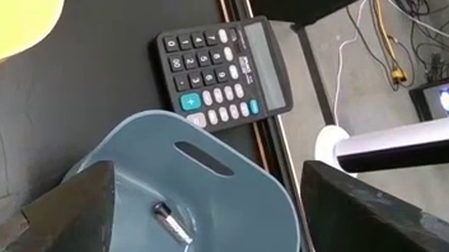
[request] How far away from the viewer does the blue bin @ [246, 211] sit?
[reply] 0.385 m.
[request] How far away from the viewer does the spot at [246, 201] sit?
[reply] 0.379 m.
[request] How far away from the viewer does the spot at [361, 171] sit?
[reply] 1.979 m.
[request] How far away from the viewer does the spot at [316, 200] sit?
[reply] 0.104 m.
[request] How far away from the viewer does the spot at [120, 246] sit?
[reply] 0.378 m.
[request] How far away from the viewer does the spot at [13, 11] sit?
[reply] 0.304 m.
